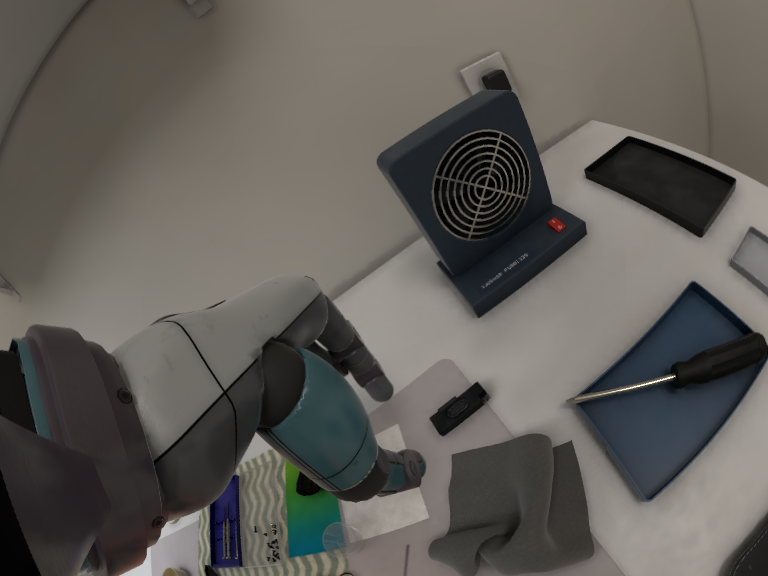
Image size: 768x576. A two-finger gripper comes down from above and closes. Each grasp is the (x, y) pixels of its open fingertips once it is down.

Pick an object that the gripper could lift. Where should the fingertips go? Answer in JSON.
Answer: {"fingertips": [[449, 393], [473, 426]]}

